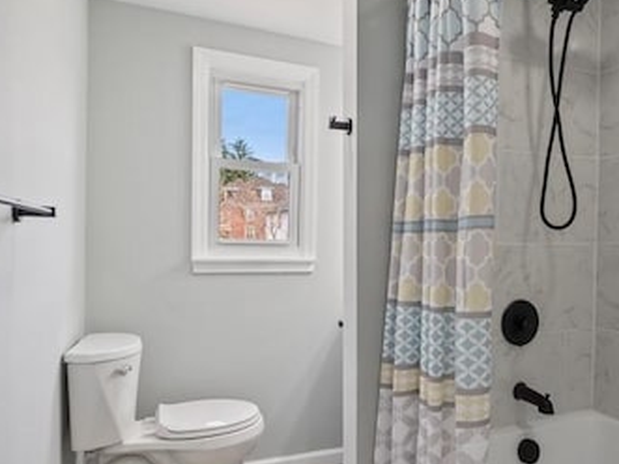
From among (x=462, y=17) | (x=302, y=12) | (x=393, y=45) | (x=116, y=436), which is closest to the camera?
(x=462, y=17)

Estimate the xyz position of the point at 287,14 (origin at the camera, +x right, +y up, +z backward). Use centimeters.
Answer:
(-8, 105, -222)

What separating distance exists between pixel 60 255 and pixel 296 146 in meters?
1.29

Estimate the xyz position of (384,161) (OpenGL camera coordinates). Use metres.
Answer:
(0.26, 0.23, -1.46)

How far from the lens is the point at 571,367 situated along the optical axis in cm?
163

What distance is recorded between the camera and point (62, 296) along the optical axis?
1724 mm

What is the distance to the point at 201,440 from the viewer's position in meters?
1.81

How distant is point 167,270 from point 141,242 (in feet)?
0.58

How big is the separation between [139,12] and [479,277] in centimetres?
203

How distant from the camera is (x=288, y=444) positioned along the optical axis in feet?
7.87

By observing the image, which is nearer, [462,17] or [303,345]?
[462,17]

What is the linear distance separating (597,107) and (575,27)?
1.05 feet

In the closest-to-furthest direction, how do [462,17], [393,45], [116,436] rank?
[462,17] < [393,45] < [116,436]

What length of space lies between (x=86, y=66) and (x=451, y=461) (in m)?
2.19

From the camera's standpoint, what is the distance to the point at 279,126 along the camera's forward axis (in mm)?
2550

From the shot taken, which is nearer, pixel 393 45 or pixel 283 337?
pixel 393 45

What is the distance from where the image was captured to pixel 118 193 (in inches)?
88.0

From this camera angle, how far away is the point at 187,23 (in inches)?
91.1

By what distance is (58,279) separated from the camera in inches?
65.3

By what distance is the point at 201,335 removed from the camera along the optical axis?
230 cm

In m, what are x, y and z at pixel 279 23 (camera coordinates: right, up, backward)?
(-0.13, 1.05, -2.32)

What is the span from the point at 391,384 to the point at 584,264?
93 cm
